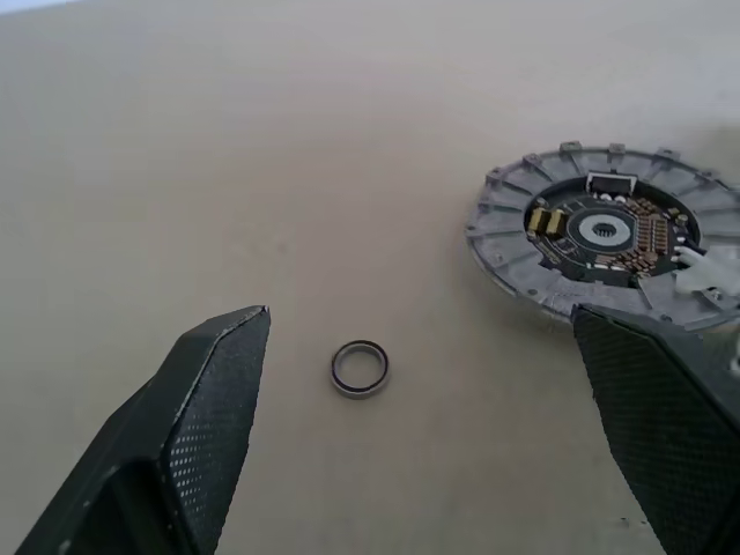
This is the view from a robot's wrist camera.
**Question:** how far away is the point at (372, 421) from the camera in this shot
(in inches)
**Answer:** 5.2 inches

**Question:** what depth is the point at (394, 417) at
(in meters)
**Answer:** 0.133 meters

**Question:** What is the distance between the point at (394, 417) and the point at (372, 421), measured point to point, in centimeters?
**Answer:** 0.7 centimeters

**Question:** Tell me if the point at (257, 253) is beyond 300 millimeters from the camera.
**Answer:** No

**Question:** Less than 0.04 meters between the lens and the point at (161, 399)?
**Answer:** No

